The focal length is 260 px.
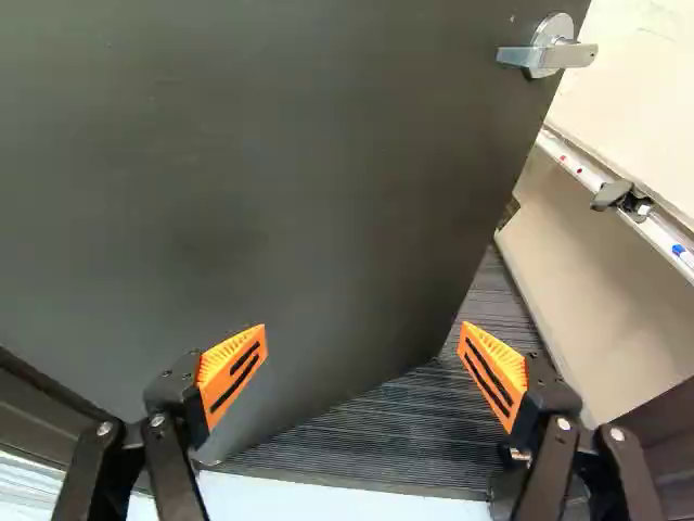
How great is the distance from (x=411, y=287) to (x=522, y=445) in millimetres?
573

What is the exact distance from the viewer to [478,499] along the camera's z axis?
772 millimetres

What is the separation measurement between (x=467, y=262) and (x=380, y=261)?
0.299 meters

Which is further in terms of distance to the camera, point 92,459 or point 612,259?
point 612,259

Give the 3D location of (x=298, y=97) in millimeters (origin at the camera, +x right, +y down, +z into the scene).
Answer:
(-69, -210, 310)

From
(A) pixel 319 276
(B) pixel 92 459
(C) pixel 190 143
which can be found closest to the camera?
(B) pixel 92 459

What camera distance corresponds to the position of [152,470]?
0.283 feet

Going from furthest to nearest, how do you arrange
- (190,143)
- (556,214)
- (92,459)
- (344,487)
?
(556,214) → (344,487) → (190,143) → (92,459)

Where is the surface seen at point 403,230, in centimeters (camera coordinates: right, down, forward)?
(9.8, -8.4, 53.1)

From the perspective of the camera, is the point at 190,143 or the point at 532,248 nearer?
the point at 190,143

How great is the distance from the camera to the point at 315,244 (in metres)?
0.462

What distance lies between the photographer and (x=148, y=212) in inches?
12.75

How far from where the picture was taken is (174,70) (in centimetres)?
25.3

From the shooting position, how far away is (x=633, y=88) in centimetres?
68.7

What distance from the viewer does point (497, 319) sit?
1.238 meters

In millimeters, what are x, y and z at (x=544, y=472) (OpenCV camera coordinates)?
(64, 68, 86)

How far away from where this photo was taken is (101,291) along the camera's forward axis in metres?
0.359

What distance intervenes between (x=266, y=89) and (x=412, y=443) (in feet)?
3.362

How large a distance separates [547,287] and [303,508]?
129.3 cm

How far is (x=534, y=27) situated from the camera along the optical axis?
1.195 feet

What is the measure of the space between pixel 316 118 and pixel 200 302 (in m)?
0.345

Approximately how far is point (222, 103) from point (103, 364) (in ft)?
1.534
